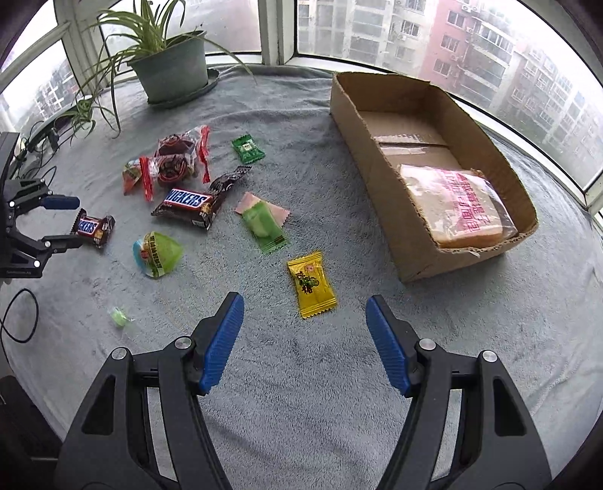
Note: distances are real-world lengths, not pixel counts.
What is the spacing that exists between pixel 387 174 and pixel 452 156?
17.6 cm

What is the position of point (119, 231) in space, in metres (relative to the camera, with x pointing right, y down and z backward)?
(-0.204, -0.008, -0.198)

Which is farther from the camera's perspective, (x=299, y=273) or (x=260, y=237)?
(x=260, y=237)

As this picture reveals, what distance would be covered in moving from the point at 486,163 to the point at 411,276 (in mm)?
189

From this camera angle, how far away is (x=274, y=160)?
24.0 cm

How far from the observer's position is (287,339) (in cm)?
15.8

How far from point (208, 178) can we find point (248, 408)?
20.9 cm

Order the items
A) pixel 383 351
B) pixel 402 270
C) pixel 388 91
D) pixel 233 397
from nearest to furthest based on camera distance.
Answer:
pixel 383 351, pixel 233 397, pixel 402 270, pixel 388 91

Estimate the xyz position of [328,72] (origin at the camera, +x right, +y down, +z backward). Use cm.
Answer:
(4.6, -30.6, -34.7)

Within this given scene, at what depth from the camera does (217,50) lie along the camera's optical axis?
1.252 ft

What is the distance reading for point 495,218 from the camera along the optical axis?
154 mm

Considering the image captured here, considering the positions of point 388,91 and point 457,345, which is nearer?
point 457,345

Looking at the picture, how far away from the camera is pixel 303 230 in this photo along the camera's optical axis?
0.201 m

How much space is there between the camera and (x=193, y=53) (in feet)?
0.845

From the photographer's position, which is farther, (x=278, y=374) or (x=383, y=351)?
(x=278, y=374)

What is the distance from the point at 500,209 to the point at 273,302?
221 mm

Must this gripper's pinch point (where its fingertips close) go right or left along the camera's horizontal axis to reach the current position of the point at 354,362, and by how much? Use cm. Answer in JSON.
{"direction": "right", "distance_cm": 3.6}

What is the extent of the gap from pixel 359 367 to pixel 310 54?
20.04 inches

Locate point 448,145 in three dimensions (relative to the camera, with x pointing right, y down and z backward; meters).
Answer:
(0.204, -0.131, -0.262)

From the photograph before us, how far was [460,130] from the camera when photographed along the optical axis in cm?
23.4

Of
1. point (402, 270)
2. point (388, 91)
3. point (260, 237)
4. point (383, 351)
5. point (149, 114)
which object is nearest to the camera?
point (383, 351)

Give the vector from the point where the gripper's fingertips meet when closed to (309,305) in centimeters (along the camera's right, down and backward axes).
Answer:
(0.4, 1.3, -3.9)

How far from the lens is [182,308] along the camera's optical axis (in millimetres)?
166

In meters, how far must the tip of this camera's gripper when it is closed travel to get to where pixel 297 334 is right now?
0.046

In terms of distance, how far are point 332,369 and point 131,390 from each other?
134mm

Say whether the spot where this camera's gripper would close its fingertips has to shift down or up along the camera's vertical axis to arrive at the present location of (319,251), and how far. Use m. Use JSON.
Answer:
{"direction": "up", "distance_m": 0.026}

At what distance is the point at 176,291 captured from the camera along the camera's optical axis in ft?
0.565
